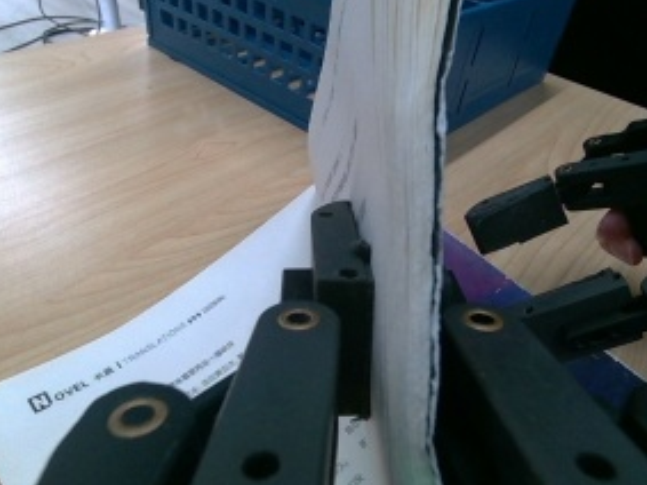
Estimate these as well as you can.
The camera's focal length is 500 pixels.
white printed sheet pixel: 177,330
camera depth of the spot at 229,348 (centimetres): 20.1
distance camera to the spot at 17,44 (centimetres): 172.2
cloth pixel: Not found
